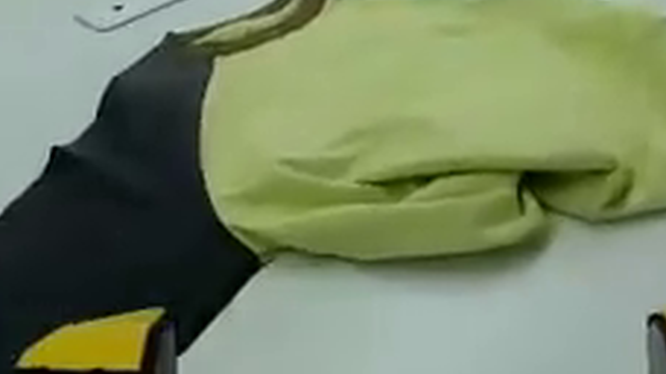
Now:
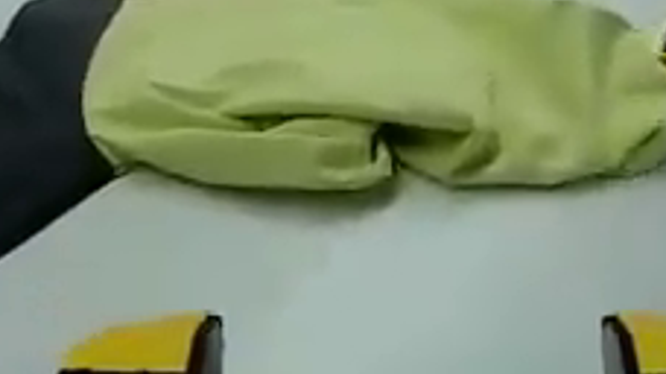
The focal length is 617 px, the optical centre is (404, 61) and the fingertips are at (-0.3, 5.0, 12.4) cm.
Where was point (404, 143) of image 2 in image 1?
[545, 186]
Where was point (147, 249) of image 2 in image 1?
[309, 338]
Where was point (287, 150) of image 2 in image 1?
[443, 216]
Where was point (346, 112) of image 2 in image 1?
[486, 164]
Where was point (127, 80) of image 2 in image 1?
[247, 156]
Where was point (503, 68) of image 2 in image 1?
[622, 91]
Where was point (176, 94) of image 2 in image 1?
[304, 167]
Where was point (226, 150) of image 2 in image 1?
[379, 224]
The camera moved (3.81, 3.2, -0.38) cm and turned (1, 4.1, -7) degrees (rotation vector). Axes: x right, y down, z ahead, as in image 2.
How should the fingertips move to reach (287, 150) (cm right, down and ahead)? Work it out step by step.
Same point in image 1: (443, 216)
Lens distortion: small
Corrected for the turn = (443, 216) rotated by (-1, -4.1, 7) degrees = (379, 228)
Shift in x = 379 - 287 = 92 px
Pixels from centre = 379 - 404 = -25 px
Depth = (focal length * move right - pixels from centre * move ahead) / shift = (617 * 3.81 - (-25) * (-0.38)) / 92 = (2350.77 - 9.5) / 92 = 2341.27 / 92 = 25.4 cm
Right of the camera = (x - centre x) * depth / focal length = (287 - 404) * 25.4 / 617 = -4.8 cm
Down from the camera = (y - centre y) * depth / focal length = (150 - 61) * 25.4 / 617 = 3.7 cm
Offset = (right, down, depth) - fingertips = (-4.8, 3.7, 25.4) - (-0.3, 5.0, 12.4) = (-4.5, -1.3, 13.0) cm
Would the fingertips close on that exact spot? no
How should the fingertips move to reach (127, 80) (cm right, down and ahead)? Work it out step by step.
Same point in image 1: (247, 156)
Lens distortion: large, but it has little effect on this depth
Corrected for the turn = (247, 156) rotated by (-1, -4.1, 7) degrees = (187, 146)
Shift in y = 146 - 80 = 66 px
Pixels from centre = 146 - 61 = 85 px
Depth = (focal length * move down - pixels from centre * move ahead) / shift = (617 * 3.2 - 85 * (-0.38)) / 66 = (1974.4 - (-32.3)) / 66 = 2006.7 / 66 = 30.4 cm
Right of the camera ≈ -14.7 cm
Down from the camera ≈ 1.0 cm
Offset = (right, down, depth) - fingertips = (-14.7, 1.0, 30.4) - (-0.3, 5.0, 12.4) = (-14.4, -4.0, 18.0) cm
Would the fingertips close on that exact spot? no
